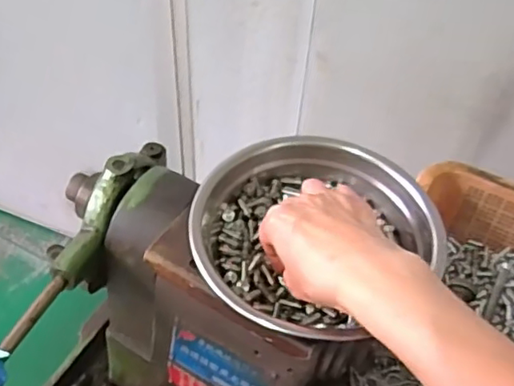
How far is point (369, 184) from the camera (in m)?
0.400
